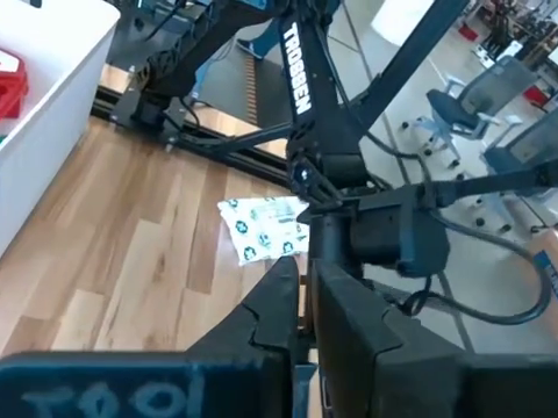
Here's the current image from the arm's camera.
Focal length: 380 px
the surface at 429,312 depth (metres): 2.161
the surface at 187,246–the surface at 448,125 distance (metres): 3.497
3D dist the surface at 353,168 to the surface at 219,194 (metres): 0.383
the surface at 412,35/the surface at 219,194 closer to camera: surface at 412,35
